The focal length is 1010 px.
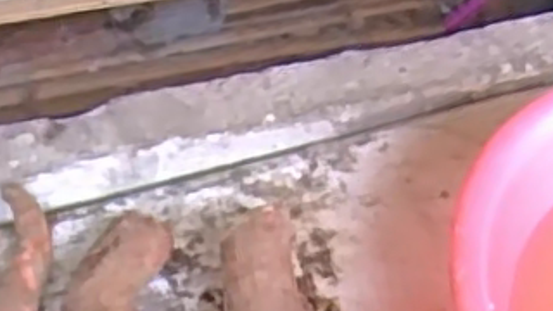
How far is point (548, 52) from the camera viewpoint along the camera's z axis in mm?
882

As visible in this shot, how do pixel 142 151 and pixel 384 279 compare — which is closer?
pixel 384 279

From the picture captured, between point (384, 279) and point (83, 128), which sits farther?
point (83, 128)

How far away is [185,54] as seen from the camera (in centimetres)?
174.0

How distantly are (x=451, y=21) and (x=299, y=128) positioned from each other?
1.079 meters

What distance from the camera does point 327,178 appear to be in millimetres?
787

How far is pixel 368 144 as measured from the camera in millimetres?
810

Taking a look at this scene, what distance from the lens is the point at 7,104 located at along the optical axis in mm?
1623

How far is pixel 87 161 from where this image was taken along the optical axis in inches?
30.93

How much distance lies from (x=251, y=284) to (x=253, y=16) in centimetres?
118.1

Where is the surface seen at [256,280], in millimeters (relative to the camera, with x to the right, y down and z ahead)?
(-13, 81, 645)

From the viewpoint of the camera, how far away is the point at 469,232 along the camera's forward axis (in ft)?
1.960

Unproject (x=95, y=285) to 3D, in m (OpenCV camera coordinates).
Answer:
(-0.118, 0.085, 0.656)

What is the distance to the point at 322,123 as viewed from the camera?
2.738 feet

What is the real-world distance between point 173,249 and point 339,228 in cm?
12.5

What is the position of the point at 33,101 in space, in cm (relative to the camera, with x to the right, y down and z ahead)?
(-39.1, -8.7, 164.3)

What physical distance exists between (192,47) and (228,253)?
1121 mm

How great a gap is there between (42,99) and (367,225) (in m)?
1.010

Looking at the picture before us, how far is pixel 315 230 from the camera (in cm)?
75.3

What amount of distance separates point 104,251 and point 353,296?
0.177 meters
